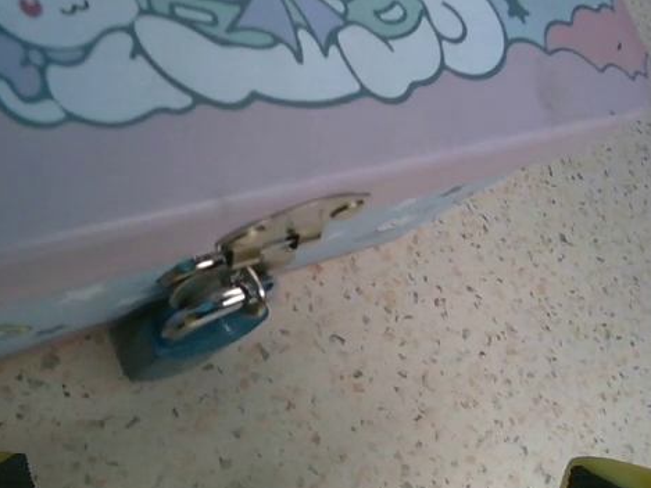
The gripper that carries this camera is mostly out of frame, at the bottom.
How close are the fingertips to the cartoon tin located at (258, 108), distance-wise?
Estimated at 6.4 cm.
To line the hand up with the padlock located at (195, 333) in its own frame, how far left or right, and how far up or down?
You'd move 1.7 cm to the left and 2.3 cm up.
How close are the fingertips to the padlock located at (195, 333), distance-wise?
Estimated at 3.1 cm.
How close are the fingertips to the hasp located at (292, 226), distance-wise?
Estimated at 4.8 cm.
